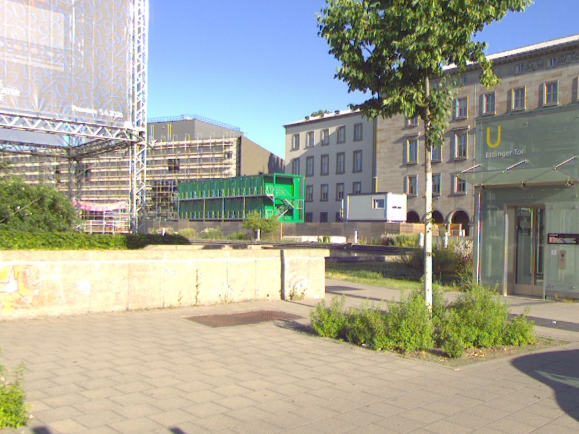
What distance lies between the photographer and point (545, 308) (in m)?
11.1

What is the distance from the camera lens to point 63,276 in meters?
8.94

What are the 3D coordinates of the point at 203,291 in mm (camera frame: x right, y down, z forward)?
(-1454, 1226, 10387)

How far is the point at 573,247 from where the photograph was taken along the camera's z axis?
1310 cm

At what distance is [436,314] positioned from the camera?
24.4 feet

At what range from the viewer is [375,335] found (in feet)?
23.8

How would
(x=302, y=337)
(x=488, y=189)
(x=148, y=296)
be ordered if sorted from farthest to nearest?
1. (x=488, y=189)
2. (x=148, y=296)
3. (x=302, y=337)

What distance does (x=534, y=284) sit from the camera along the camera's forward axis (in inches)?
562

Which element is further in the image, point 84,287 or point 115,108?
point 115,108

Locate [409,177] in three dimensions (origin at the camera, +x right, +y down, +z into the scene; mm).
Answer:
(14855, -4637, 74226)

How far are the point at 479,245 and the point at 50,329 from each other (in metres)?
10.6

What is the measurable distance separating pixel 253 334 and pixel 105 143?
12.2 m

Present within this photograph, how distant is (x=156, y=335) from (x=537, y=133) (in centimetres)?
1034

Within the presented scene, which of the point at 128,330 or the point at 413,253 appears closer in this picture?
the point at 128,330

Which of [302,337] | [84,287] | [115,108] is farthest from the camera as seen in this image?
[115,108]

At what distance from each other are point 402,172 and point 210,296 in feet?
219

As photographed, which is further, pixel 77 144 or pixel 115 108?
pixel 77 144

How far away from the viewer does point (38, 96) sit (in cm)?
1517

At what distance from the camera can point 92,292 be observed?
9209mm

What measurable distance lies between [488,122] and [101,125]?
9994mm

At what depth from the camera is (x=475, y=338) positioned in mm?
7548

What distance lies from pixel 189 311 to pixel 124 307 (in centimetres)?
100

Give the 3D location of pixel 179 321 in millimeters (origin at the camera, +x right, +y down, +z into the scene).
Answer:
(-1510, 1407, 8442)
